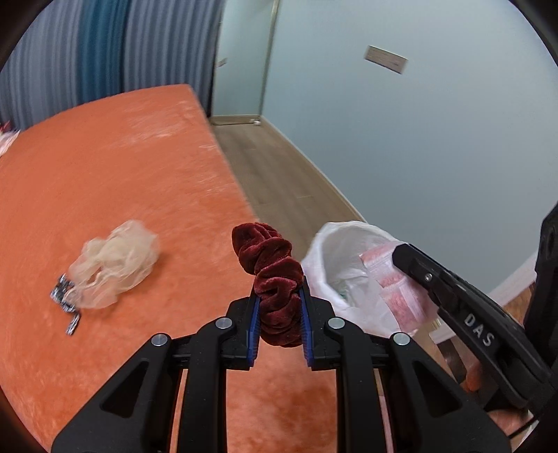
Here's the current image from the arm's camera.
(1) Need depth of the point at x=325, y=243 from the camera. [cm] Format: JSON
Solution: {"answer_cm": 39.4}
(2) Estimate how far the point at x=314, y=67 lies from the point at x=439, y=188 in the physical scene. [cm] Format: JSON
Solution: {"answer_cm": 110.5}
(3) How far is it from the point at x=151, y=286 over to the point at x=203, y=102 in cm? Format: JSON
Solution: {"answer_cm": 186.2}
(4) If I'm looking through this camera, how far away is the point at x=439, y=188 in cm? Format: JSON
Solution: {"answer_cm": 72.6}
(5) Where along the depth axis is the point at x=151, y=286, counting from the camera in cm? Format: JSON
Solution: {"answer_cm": 27.5}
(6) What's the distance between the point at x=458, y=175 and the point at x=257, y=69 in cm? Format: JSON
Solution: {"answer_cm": 183.3}
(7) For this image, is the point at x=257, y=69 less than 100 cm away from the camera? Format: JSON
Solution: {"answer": false}
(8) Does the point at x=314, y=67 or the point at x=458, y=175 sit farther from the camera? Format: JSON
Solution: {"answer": "point at x=314, y=67"}
